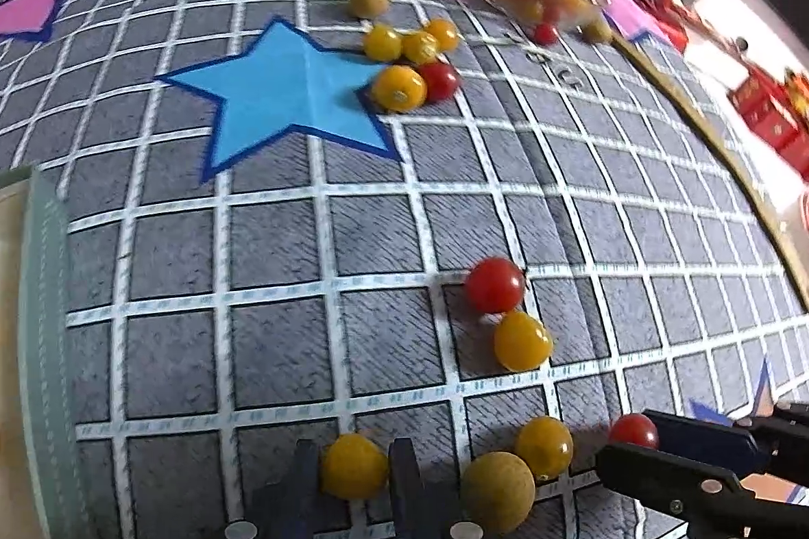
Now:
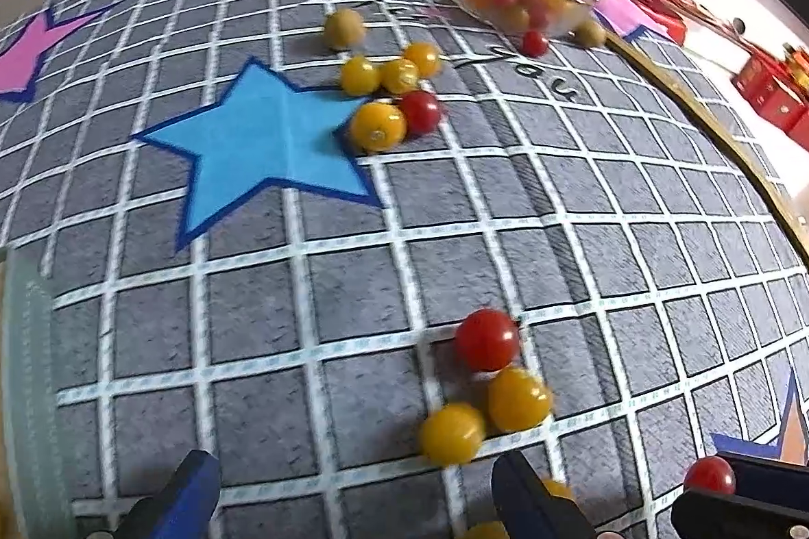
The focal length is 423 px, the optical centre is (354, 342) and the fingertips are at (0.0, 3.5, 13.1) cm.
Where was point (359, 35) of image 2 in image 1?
[383, 6]
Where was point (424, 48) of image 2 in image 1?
[445, 26]
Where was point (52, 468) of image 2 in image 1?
[58, 390]
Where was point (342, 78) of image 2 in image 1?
[365, 43]
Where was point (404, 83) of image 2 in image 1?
[425, 54]
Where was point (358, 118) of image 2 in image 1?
[382, 79]
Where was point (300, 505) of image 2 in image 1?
[314, 428]
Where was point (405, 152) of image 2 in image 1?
[423, 115]
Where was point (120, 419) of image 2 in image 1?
[133, 341]
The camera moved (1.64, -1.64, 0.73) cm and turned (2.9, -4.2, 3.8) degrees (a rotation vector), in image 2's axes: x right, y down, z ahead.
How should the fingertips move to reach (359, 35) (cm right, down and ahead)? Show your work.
Match in image 1: (383, 6)
Lens distortion: significant, but it mostly cancels in the depth
Without the rotation = (383, 6) rotated by (-2.9, 4.2, -3.8) degrees = (392, 36)
Parallax in x = 392 - 359 = 33 px
Pixels from centre = 392 - 354 = 38 px
Depth = (focal length × move right - pixels from centre × move ahead) / parallax = (423 × 1.64 - 38 × 0.73) / 33 = (693.72 - 27.74) / 33 = 665.98 / 33 = 20.2 cm
Right of the camera ≈ 0.3 cm
Down from the camera ≈ -18.2 cm
Offset = (right, down, depth) - fingertips = (0.3, -18.2, 20.2) - (0.0, 3.5, 13.1) = (0.3, -21.7, 7.1) cm
Between the fingers? no
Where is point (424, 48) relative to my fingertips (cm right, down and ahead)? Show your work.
Match in image 1: (445, 26)
Lens distortion: too large to triangulate
Estimated depth ≈ 18.7 cm
Right of the camera ≈ 3.8 cm
Down from the camera ≈ -15.9 cm
Offset = (right, down, depth) - fingertips = (3.8, -15.9, 18.7) - (0.0, 3.5, 13.1) = (3.8, -19.4, 5.6) cm
Between the fingers? no
